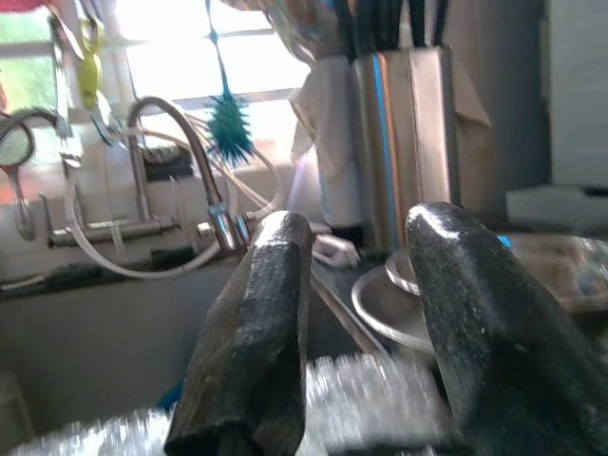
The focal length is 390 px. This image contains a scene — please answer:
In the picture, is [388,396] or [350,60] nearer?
[388,396]

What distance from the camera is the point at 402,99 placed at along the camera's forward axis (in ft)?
1.366

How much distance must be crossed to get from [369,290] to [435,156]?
0.215 metres

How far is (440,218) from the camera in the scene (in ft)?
0.275

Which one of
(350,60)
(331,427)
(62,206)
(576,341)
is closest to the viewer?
(576,341)

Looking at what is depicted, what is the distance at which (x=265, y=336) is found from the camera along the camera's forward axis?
0.182 feet

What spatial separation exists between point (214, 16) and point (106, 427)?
0.503m

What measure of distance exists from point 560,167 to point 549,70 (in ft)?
0.454

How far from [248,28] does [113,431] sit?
1.965ft

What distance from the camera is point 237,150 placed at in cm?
45.6

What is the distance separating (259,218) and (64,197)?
0.321 m

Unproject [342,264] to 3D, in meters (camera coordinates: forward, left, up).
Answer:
(0.445, -0.046, -0.051)

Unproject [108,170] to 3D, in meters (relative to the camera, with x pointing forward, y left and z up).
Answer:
(0.586, 0.302, 0.078)

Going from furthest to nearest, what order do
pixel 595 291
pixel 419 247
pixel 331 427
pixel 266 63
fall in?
pixel 266 63
pixel 595 291
pixel 331 427
pixel 419 247

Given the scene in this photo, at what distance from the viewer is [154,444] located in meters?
0.159

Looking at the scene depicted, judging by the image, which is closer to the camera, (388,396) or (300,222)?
(300,222)

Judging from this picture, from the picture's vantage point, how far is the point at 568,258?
25.4 cm

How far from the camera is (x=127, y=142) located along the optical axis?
22.25 inches

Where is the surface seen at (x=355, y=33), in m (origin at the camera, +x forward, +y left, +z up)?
(0.430, -0.060, 0.213)

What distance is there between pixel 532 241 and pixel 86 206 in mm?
581

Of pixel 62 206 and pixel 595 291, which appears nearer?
pixel 595 291

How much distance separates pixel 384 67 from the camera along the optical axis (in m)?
0.413

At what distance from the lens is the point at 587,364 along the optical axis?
0.176 feet
